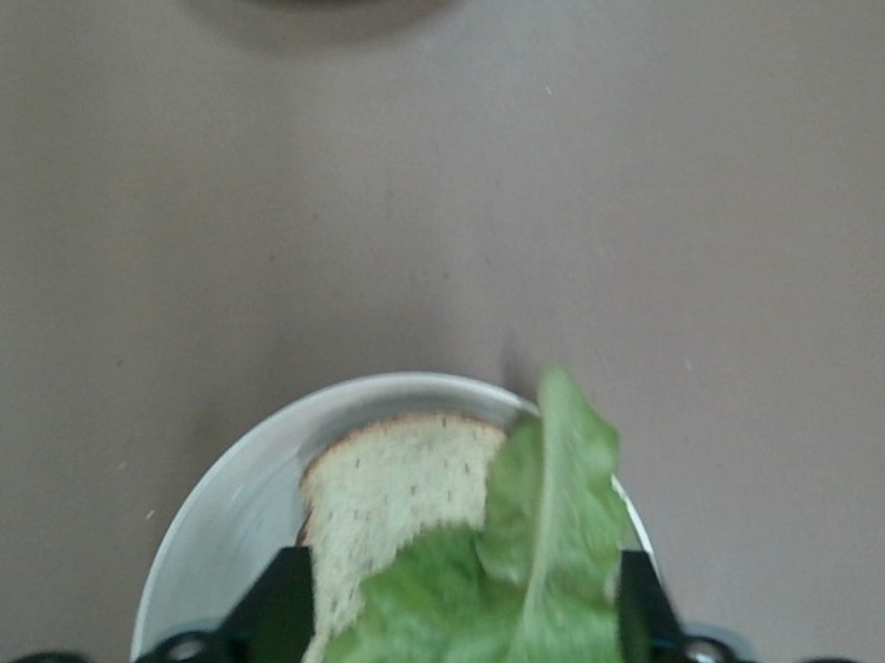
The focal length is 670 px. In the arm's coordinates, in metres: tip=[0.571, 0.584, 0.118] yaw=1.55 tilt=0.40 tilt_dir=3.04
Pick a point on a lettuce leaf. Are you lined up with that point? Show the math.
Lettuce leaf: pixel (481, 644)
Where the gripper would land: (475, 562)
Gap right in the image ≈ 0.002 m
Gap up in the image ≈ -0.023 m
Image right, in the arm's axes = (cos(yaw), sin(yaw)) = (cos(1.55), sin(1.55)) = (0.021, 1.000)
Image up, in the arm's axes = (-sin(yaw), cos(yaw)) = (-1.000, 0.021)
Move = gap right × image right + gap up × image up = 0.002 × (0.021, 1.000) + (-0.023) × (-1.000, 0.021) = (0.023, 0.002) m
New position = tip + move = (0.571, 0.584) + (0.023, 0.002) = (0.594, 0.586) m
Length of the move = √(0.023² + 0.002²) = 0.023 m
Lined up (within 0.02 m)? 0.023 ≥ 0.02, so no
